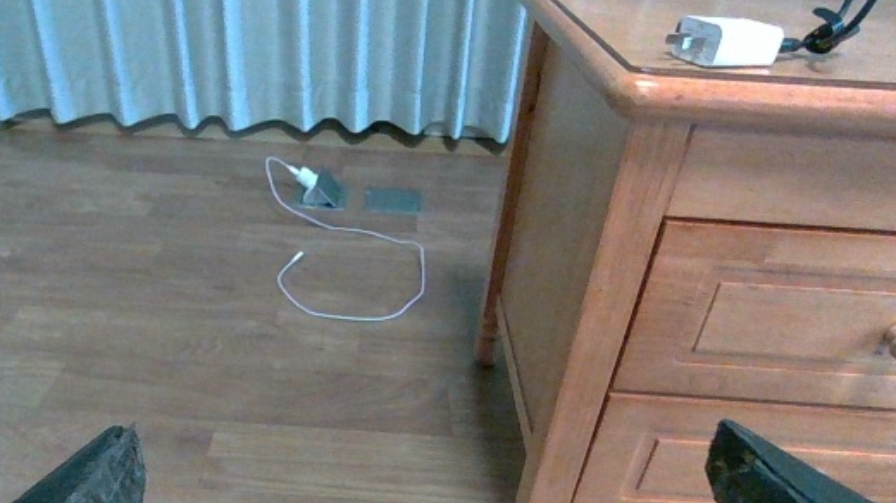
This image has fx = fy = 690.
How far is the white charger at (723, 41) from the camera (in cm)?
37.4
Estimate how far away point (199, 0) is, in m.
1.57
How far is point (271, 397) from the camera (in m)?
0.92
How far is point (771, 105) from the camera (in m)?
0.39
